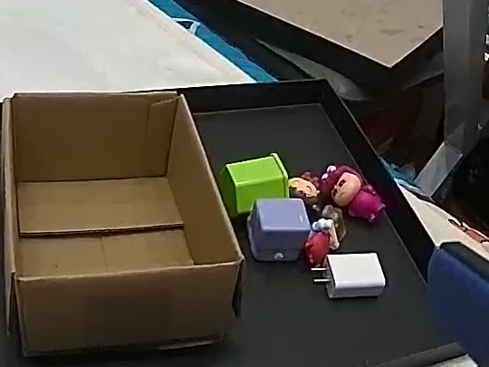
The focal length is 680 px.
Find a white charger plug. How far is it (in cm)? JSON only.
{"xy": [355, 276], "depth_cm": 56.1}
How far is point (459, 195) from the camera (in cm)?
104.8
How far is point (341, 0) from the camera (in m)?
1.085
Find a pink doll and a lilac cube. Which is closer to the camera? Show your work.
Pink doll: pixel (355, 192), depth ~ 63.7 cm
Lilac cube: pixel (278, 228), depth ~ 56.3 cm
Comparison: 56.3 < 63.7
Closer: lilac cube
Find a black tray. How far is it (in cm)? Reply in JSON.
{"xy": [400, 326], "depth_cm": 54.6}
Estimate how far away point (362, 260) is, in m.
0.576
